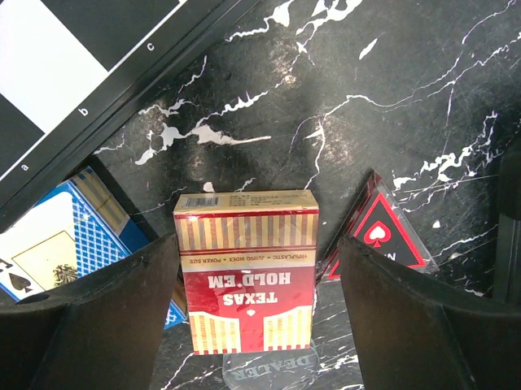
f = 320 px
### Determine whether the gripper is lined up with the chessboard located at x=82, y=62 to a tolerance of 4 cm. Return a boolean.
false

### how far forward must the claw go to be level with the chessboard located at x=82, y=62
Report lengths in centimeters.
2.8 cm

